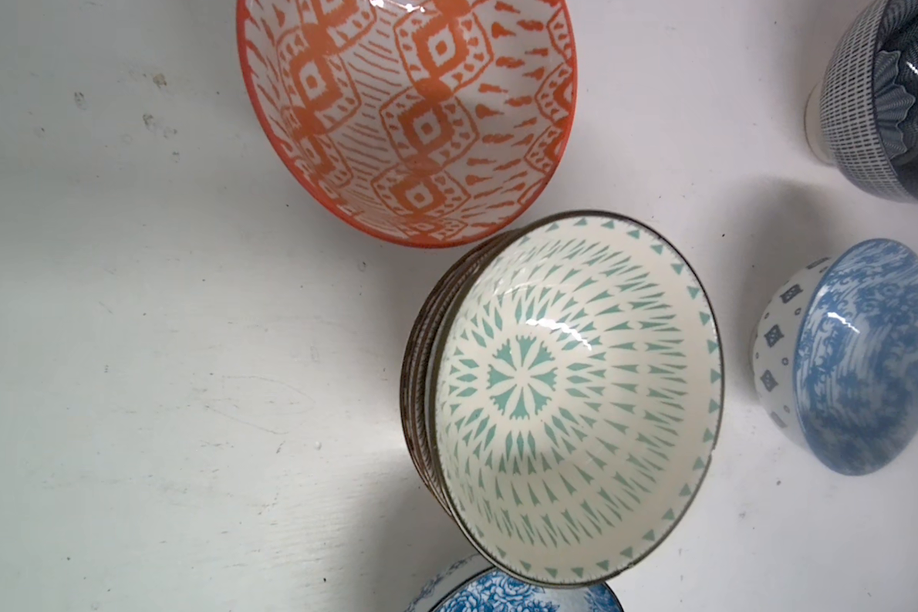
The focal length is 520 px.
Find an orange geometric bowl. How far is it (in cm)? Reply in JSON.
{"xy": [402, 18], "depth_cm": 21.1}
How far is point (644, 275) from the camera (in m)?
0.19
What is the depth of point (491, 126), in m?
0.22
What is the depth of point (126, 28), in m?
0.19
